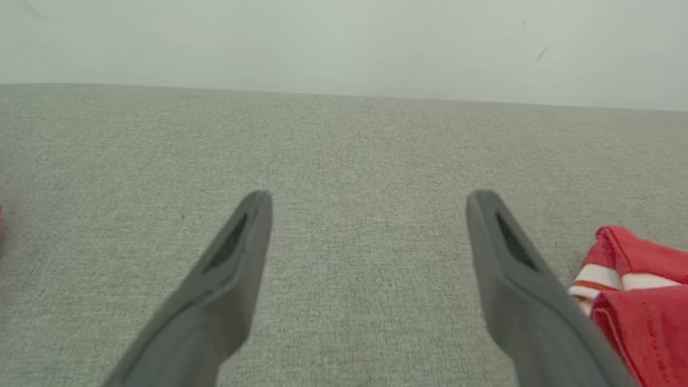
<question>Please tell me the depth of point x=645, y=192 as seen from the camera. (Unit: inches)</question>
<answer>11.7 inches</answer>
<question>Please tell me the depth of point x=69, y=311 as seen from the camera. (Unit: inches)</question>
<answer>8.0 inches</answer>
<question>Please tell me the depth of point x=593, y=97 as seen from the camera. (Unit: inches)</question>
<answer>23.1 inches</answer>
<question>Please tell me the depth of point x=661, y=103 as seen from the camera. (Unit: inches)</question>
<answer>23.5 inches</answer>
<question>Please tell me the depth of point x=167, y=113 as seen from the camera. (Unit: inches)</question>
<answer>13.7 inches</answer>
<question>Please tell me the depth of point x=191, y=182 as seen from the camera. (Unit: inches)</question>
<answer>10.9 inches</answer>
